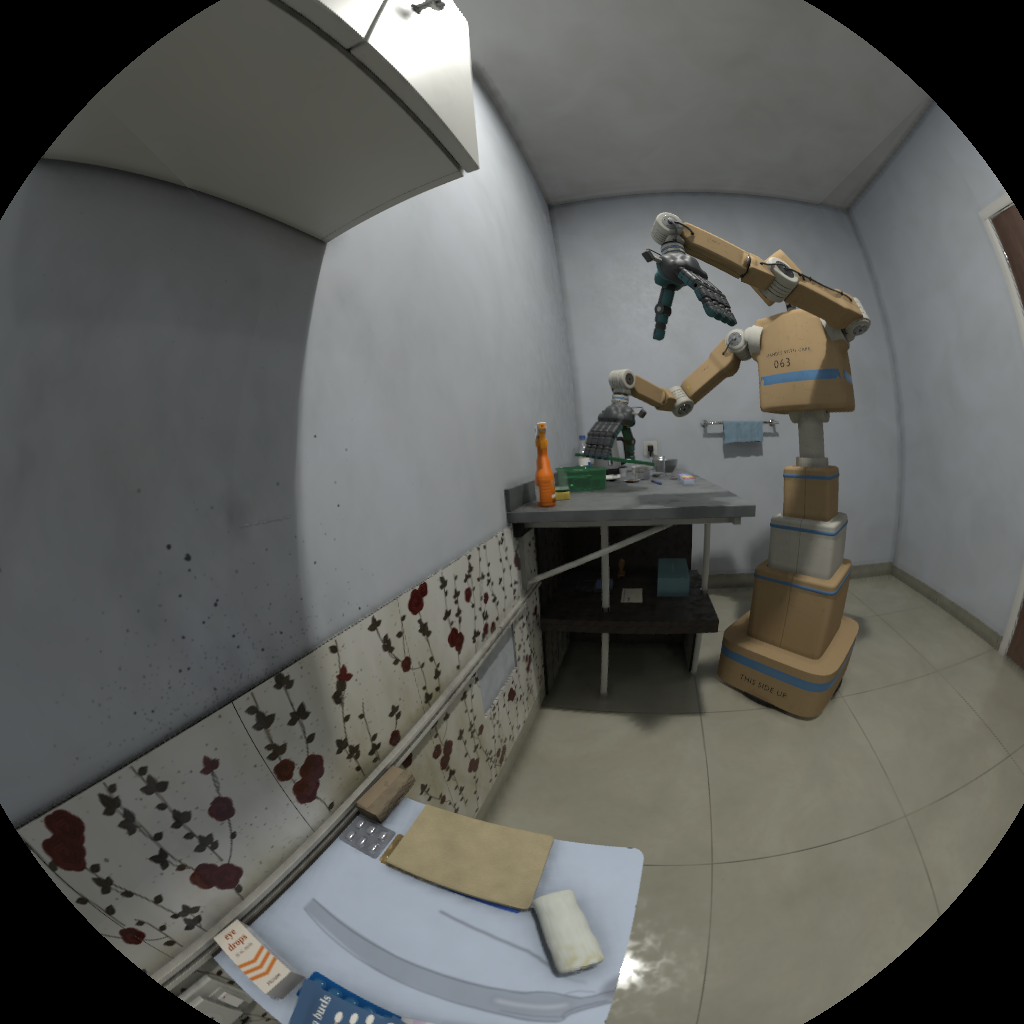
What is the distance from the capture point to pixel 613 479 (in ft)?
4.826

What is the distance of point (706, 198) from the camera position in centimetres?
146.6

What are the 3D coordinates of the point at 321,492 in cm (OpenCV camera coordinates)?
(-22.0, -2.3, 37.0)

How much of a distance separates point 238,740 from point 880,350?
10.444 ft

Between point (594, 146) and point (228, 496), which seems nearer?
point (228, 496)

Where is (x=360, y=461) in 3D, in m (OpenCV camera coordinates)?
(-0.199, -0.066, 0.434)

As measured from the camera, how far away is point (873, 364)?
51.48 inches

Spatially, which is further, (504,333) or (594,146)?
(594,146)

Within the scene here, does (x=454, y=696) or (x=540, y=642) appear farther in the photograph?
(x=540, y=642)

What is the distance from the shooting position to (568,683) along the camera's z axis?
4.281ft

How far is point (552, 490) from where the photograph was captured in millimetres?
930

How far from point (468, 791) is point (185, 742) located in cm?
66.2

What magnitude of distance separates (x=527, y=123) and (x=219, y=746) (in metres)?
2.393

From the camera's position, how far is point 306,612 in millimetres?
338

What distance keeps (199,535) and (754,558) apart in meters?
2.440

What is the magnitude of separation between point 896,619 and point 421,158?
8.091 ft

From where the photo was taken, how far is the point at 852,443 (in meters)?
1.487

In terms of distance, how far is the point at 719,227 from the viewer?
150.2 centimetres

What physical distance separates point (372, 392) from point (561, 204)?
2.456 m

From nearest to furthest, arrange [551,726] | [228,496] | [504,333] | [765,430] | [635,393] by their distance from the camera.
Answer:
[228,496] < [504,333] < [551,726] < [635,393] < [765,430]

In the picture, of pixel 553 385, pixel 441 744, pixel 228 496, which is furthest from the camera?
pixel 553 385

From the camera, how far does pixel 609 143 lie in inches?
45.62

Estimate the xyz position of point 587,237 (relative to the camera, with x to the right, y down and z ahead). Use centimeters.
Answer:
(49.7, -180.8, 181.7)
